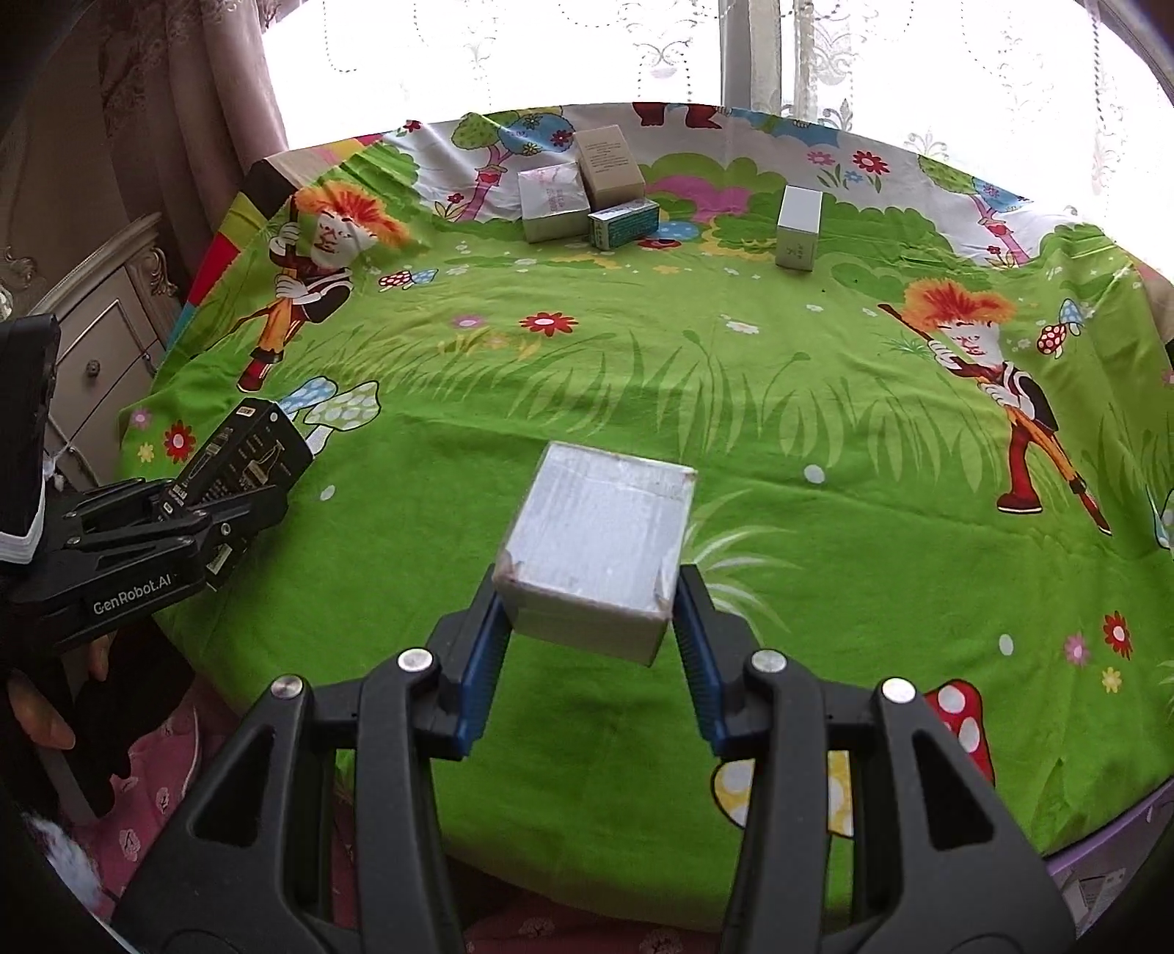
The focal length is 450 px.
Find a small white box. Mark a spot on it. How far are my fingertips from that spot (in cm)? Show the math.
Where the fingertips would meet: pixel (597, 581), depth ≈ 12.9 cm
Small white box: pixel (588, 558), depth ≈ 9.3 cm
Ahead = object depth - fingertip depth = 9.3 - 12.9 = -3.6 cm
Right of the fingertips ≈ -0.2 cm
Down from the fingertips ≈ -1.5 cm
Straight-line distance = √(ahead² + right² + down²) = √((-3.6)² + (-0.2)² + (-1.5)²) = 3.9 cm
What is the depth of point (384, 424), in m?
0.224
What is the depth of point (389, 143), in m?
0.418
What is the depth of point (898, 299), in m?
0.304
